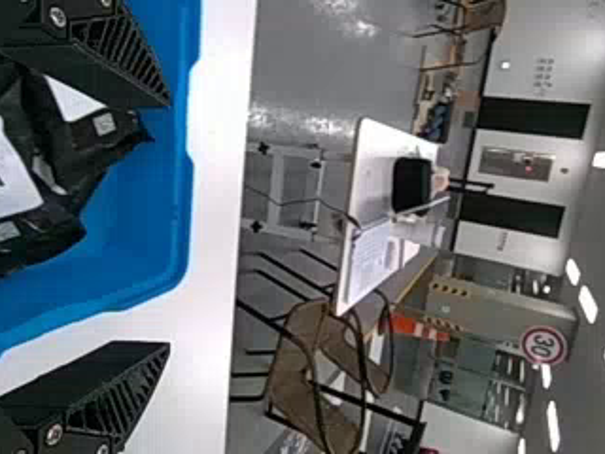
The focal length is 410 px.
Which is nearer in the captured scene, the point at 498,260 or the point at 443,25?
the point at 443,25

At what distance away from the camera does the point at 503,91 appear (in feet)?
24.833

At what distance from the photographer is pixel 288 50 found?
6.893ft

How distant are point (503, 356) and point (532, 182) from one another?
4.459 meters

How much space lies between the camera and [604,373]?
5.099 meters

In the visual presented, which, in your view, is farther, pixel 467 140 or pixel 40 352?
pixel 467 140

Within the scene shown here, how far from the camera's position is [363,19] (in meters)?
2.840

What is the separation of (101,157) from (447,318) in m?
8.414

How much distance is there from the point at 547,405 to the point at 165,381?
9282 mm

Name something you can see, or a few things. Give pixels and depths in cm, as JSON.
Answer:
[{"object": "blue bin", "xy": [133, 214], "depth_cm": 38.8}]

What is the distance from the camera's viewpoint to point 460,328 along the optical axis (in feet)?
25.722

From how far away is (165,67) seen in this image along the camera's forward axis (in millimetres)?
349

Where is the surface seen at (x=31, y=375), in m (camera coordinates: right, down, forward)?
(-0.231, 0.127, 0.358)

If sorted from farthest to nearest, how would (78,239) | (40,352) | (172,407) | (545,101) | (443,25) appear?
(545,101), (443,25), (172,407), (40,352), (78,239)

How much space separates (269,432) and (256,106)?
2.064 meters

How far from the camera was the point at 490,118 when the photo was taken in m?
8.067

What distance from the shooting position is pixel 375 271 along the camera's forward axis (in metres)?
1.496

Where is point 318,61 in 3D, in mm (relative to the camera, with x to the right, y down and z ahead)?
(97, -977, 2403)
